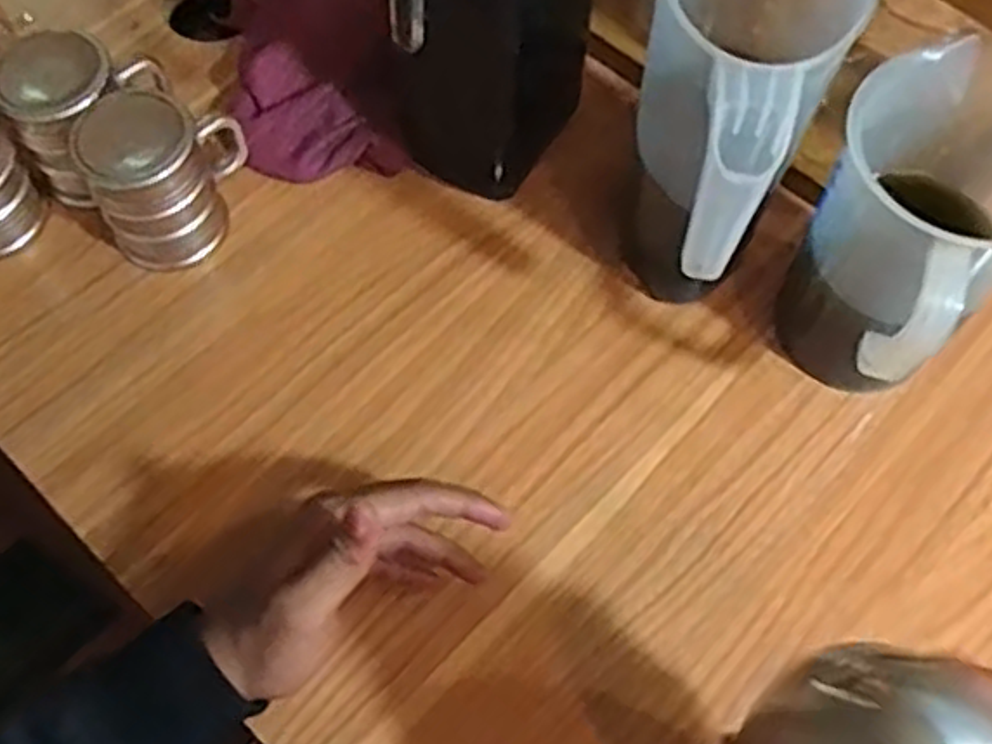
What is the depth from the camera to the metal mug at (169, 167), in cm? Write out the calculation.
Opposite edges: (157, 89), (157, 272)
True size parallel to the image plane ≈ 11.4 cm
Apparent size = 272 - 89 = 183 px
Focal length ≈ 970 px
Distance from the camera = focal length × true size / apparent size = 970 × 11.4 / 183 = 60.4 cm
